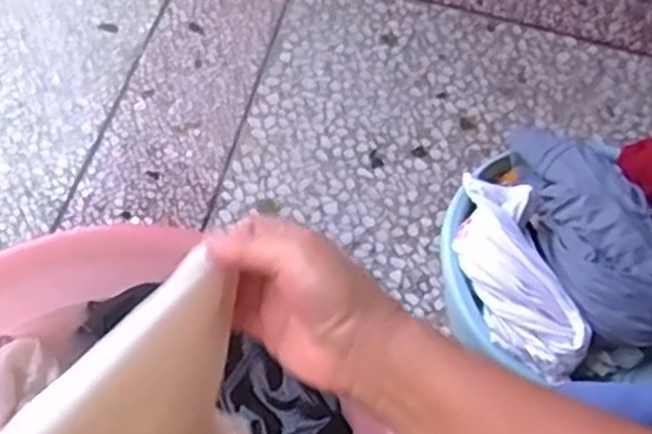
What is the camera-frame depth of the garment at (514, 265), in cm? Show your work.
Opposite edges: (470, 174), (557, 382)
True size across the line of sight ≈ 23.3 cm
Size in the image = √((557 − 470)² + (382 − 174)²) = 225 px
Focal length ≈ 740 px
Distance from the camera = focal length × true size ÷ size in the image = 740 × 23.3 ÷ 225 = 76.6 cm
